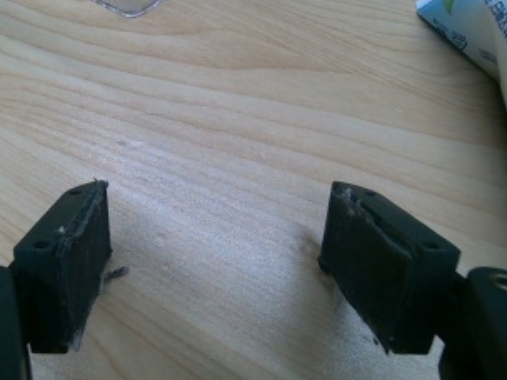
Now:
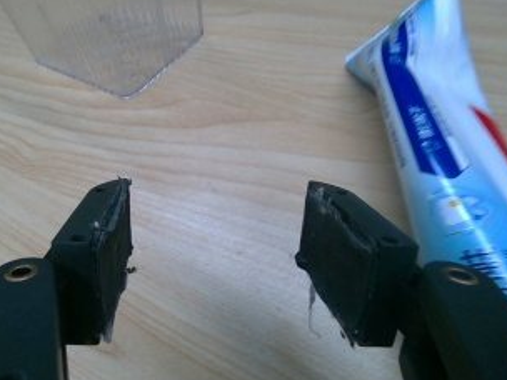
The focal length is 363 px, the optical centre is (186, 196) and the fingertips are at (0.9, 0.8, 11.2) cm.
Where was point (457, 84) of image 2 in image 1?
out of view
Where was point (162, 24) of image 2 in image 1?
out of view
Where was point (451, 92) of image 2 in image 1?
out of view
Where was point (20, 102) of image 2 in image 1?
out of view
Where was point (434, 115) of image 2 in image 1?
out of view
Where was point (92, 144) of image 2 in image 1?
[81, 74]
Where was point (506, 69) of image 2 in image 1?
out of view
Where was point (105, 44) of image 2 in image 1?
out of view
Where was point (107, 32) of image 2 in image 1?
out of view
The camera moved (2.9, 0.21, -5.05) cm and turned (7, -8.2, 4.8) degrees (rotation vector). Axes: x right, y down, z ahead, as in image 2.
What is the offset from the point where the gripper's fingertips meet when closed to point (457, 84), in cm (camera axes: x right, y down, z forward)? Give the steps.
Match in image 1: out of view, so can't triangulate
Depth by eye ~ 14.8 cm
Right of the camera ~ 11.2 cm
Down from the camera ~ -4.6 cm
Offset = (right, down, depth) - fingertips = (11.2, -4.6, 14.8) - (0.9, 0.8, 11.2) = (10.3, -5.4, 3.6) cm
Between the fingers? no
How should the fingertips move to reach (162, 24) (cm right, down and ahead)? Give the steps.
Match in image 1: out of view, so can't triangulate
Depth by eye ~ 20.8 cm
Right of the camera = (x - centre x) * depth / focal length = (162 - 186) * 20.8 / 363 = -1.4 cm
Down from the camera = (y - centre y) * depth / focal length = (24 - 196) * 20.8 / 363 = -9.9 cm
Offset = (right, down, depth) - fingertips = (-1.4, -9.9, 20.8) - (0.9, 0.8, 11.2) = (-2.3, -10.7, 9.6) cm
Between the fingers? no
